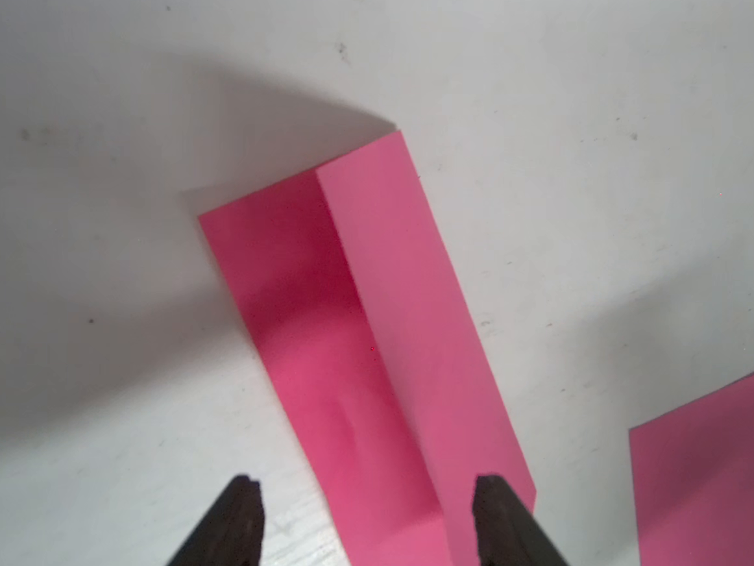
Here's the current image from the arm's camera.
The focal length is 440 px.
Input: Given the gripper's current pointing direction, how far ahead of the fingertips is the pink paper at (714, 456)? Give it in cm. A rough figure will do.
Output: approx. 9 centimetres
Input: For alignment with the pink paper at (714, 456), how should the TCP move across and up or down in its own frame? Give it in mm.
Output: 179 millimetres to the right, 107 millimetres down
